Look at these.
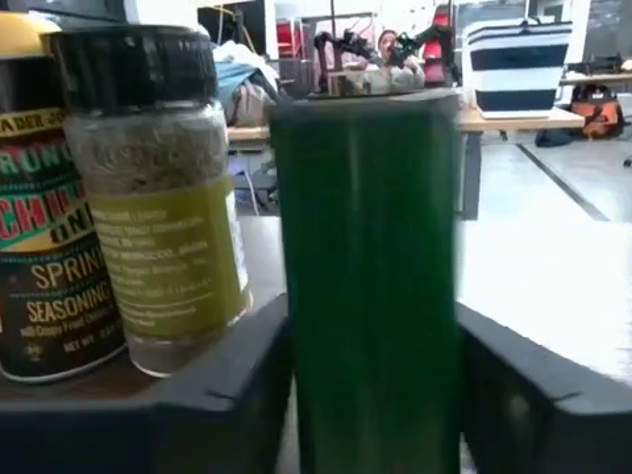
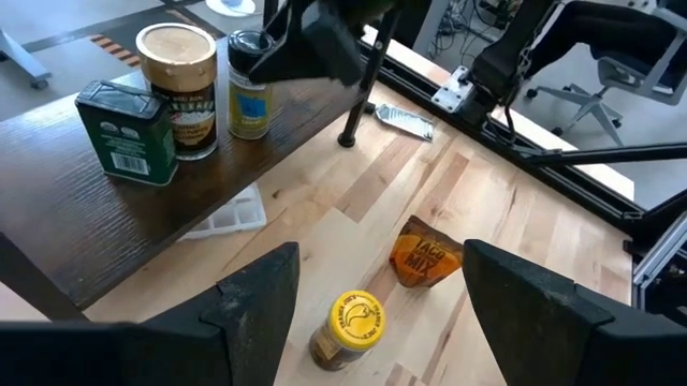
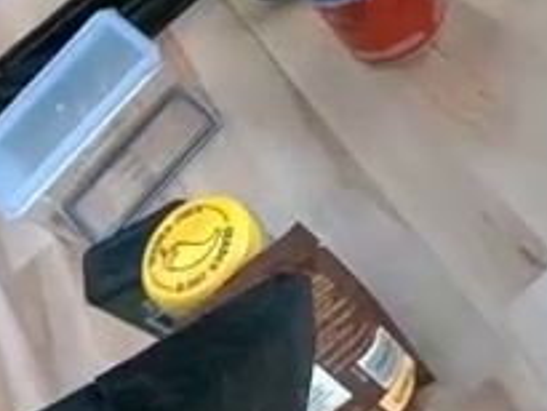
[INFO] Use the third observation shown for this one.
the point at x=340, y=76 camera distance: 0.515 m
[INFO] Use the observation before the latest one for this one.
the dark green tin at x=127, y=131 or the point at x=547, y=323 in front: The point at x=547, y=323
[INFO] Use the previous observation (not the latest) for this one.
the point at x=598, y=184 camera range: 0.669 m
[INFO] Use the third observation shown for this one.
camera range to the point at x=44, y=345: 0.542 m
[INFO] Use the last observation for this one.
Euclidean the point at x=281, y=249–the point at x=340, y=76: 0.213 m
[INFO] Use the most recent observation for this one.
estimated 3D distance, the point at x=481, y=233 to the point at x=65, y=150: 0.231 m
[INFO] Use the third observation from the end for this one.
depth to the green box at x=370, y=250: 0.064 m
